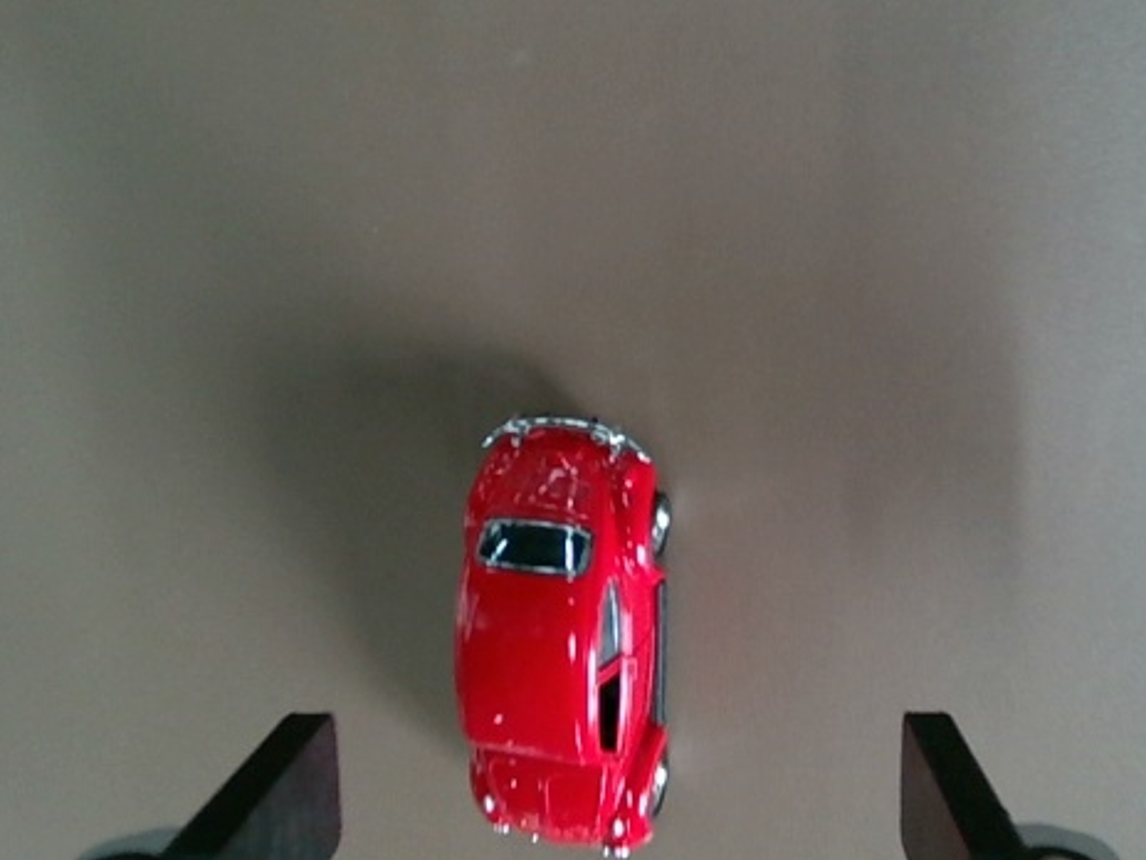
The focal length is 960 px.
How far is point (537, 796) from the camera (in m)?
0.218
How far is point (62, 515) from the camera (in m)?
0.274
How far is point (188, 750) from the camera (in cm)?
28.0
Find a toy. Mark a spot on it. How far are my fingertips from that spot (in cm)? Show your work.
Where the fingertips would meet: pixel (621, 731), depth: about 16.4 cm
Toy: pixel (566, 507), depth: about 20.2 cm
Forward = object depth - fingertip depth = 20.2 - 16.4 = 3.8 cm
Right of the fingertips: about -1.4 cm
Down from the fingertips: about -3.3 cm
Total distance = sqrt(forward^2 + right^2 + down^2) = sqrt(3.8^2 + (-1.4)^2 + (-3.3)^2) = 5.2 cm
